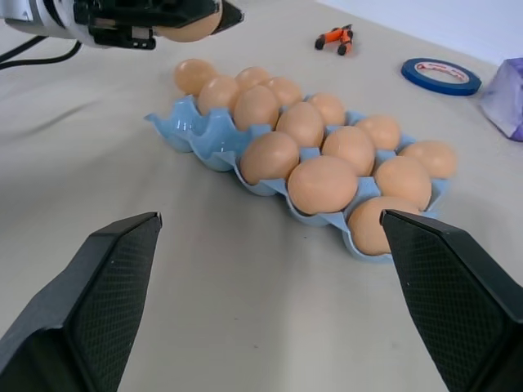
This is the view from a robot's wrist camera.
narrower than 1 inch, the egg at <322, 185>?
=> No
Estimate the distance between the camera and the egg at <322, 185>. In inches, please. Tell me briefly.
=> About 8.3 inches from the camera.
